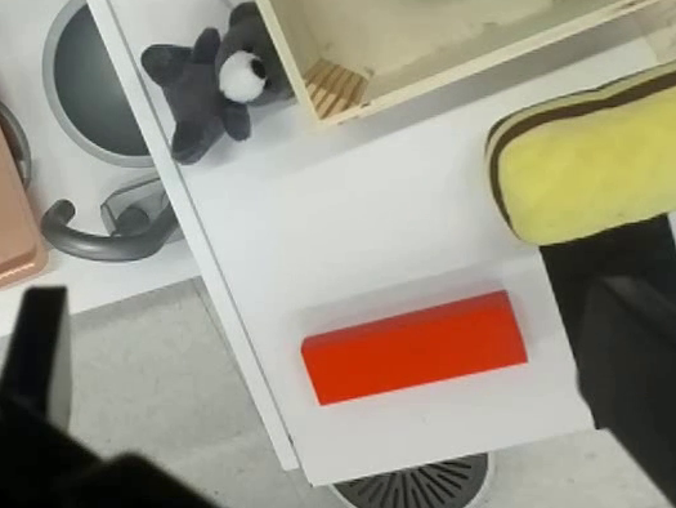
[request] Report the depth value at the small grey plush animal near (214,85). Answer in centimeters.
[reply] 38.1 cm
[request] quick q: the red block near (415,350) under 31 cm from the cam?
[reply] No
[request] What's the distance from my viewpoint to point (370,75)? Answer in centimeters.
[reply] 40.0 cm
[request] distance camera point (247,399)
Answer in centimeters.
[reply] 141.7 cm
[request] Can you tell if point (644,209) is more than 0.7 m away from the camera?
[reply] No
